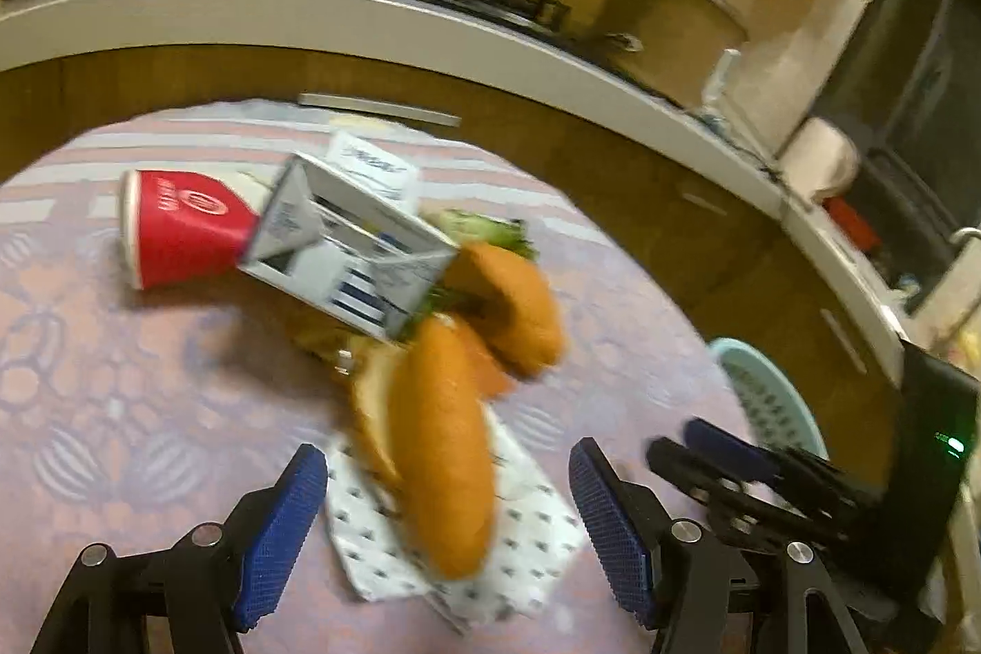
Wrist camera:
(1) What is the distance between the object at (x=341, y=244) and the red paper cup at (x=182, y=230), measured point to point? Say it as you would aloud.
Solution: Seventy-two millimetres.
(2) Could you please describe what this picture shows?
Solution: The picture shows a gripper with blue-padded jaws above a table with a patterned covering, on which there are a red paper cup, a white carton, bread-like items and a spotted paper wrapper.
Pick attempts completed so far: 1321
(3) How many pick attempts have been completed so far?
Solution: 1321 pick attempts
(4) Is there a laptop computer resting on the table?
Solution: No, there is not.
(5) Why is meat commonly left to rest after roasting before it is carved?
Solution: Resting helps the meat retain its juices when it is carved.
